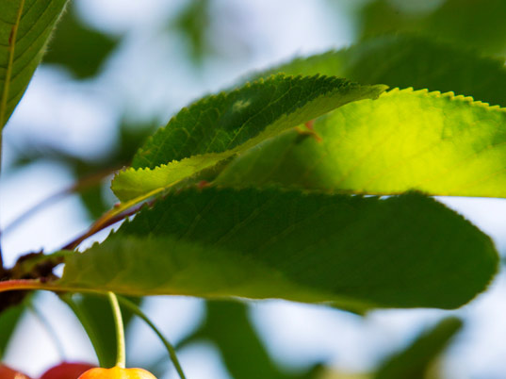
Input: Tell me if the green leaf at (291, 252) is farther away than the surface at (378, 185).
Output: no
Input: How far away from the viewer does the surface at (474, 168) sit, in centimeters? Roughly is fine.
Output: approximately 29 cm
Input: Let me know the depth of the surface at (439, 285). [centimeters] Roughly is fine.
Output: approximately 27 cm
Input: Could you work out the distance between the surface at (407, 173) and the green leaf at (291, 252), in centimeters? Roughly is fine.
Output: approximately 5 cm
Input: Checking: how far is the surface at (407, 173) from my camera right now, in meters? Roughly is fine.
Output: approximately 0.30 m
